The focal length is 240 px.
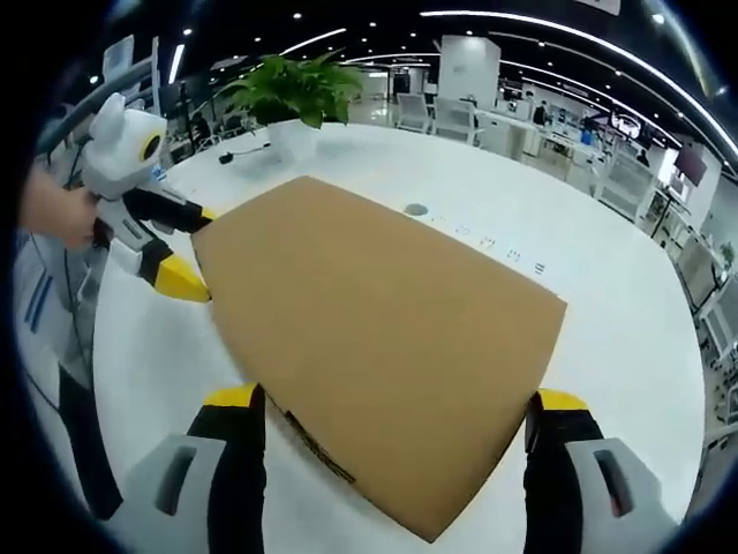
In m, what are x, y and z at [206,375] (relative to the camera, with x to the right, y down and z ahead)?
(-0.176, 0.092, 0.176)

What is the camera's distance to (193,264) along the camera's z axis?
11.25 inches

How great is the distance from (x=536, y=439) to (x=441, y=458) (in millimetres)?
37

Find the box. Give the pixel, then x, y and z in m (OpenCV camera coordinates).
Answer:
(381, 336), at (-0.003, 0.027, 0.116)

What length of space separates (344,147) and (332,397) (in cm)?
75.7

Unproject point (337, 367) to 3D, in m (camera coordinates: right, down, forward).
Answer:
(-0.023, 0.040, 0.105)

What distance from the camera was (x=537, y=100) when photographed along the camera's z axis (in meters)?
3.375

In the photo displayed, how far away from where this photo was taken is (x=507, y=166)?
61.7 cm

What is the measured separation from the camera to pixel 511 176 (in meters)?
0.554

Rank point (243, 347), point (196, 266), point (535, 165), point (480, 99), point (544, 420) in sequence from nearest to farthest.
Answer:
point (544, 420) < point (243, 347) < point (196, 266) < point (535, 165) < point (480, 99)

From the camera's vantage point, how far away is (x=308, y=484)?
0.124 meters

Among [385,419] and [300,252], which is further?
[300,252]

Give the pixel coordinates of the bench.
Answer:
(610, 312)

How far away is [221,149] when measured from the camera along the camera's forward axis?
3.050 ft

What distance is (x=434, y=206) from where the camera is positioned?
1.303 ft

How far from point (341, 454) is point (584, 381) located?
245 mm

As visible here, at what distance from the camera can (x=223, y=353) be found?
0.639 feet

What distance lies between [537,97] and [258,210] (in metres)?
6.020

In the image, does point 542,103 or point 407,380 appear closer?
point 407,380

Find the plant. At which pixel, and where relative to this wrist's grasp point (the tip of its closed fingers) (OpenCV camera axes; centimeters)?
(295, 94), offset (-22.8, -50.0, 29.2)
